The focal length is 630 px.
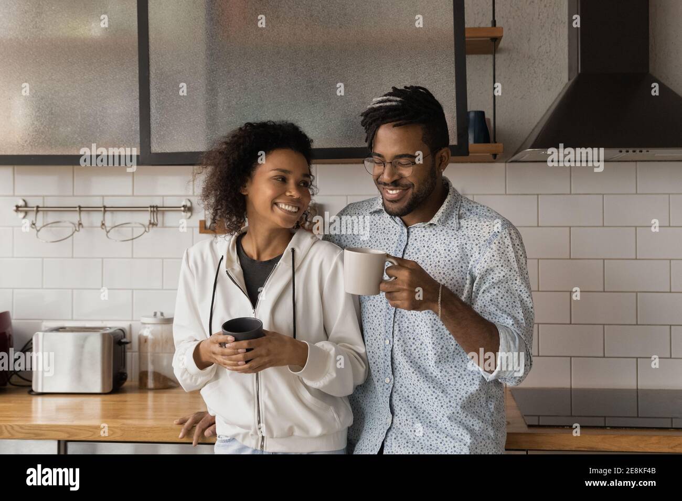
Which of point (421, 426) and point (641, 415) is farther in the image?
point (641, 415)

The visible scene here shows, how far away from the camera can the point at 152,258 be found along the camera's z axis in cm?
241

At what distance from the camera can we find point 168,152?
2113 millimetres

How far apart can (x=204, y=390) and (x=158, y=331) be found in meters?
0.81

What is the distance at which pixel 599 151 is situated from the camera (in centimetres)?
198

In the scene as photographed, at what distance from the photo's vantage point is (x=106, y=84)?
86.2 inches

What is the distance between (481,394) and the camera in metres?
1.45

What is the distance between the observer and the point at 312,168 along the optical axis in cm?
231

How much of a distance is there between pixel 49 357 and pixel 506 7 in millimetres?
2042

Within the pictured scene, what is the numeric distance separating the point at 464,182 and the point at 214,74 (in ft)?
3.15

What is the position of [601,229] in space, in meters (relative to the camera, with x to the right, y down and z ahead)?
(0.95, -0.08, 2.29)

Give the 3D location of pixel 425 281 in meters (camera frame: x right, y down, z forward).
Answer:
(0.17, 0.06, 1.27)

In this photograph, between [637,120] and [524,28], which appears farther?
[524,28]

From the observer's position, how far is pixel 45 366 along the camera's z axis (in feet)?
7.06

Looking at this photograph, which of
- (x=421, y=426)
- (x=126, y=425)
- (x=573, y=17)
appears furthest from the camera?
(x=573, y=17)

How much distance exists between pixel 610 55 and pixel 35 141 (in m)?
2.00

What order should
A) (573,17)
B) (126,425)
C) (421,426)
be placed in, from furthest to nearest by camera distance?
(573,17), (126,425), (421,426)

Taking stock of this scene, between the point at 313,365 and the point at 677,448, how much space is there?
1064mm

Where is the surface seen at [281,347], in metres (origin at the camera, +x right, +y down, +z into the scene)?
(-0.13, 0.20, 1.33)

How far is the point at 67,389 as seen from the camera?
2150mm

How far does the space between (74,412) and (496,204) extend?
5.20ft

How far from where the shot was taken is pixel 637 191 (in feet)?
7.45

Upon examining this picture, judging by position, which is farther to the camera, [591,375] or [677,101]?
[591,375]
